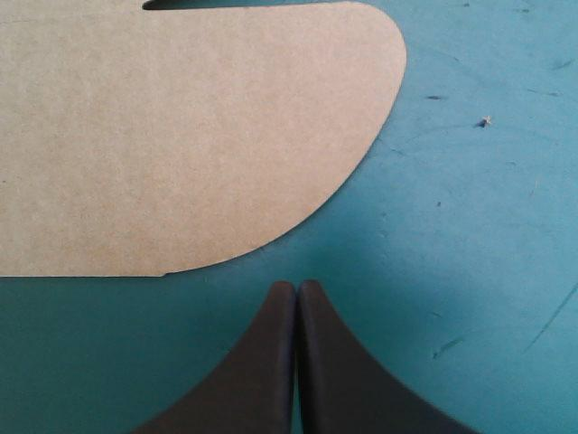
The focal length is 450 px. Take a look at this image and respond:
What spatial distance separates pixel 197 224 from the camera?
166mm

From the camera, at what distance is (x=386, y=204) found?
161mm

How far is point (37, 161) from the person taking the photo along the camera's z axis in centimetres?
17.2

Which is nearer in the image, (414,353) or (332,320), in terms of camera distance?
(332,320)

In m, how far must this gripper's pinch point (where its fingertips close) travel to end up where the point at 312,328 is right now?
0.031

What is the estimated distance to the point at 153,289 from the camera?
0.552 ft

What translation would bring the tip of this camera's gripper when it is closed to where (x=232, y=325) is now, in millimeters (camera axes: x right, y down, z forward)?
(-22, 16, 43)

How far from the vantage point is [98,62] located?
0.170 m

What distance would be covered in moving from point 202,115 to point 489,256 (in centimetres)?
11.5

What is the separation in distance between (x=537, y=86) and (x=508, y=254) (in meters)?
0.059

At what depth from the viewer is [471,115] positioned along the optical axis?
15.8 centimetres

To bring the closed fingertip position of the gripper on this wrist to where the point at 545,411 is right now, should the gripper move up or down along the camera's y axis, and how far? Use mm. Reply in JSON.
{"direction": "down", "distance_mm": 42}

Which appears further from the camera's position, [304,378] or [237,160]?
[237,160]

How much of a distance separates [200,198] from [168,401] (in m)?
0.076

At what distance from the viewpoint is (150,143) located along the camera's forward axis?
16.8cm

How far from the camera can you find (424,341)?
159 mm

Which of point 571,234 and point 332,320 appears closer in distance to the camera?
point 332,320

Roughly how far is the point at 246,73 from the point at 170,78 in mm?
29

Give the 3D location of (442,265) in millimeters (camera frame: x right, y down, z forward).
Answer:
(55, 25, 159)

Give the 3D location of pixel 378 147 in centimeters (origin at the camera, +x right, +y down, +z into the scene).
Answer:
(3.3, -1.7, 16.1)

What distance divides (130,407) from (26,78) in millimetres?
131

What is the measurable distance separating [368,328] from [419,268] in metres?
0.028

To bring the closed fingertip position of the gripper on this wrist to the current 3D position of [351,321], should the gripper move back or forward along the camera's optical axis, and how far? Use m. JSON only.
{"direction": "forward", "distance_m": 0.039}

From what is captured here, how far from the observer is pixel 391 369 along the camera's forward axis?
0.524 feet

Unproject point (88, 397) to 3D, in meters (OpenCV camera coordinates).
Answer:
(-0.075, 0.076, 0.169)
